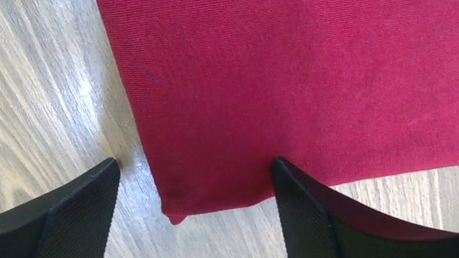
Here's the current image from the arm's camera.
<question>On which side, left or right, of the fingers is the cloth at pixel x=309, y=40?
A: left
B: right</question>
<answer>B</answer>
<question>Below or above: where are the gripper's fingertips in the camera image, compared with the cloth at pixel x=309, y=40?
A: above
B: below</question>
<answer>B</answer>
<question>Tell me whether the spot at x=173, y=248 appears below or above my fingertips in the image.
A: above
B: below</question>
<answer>B</answer>
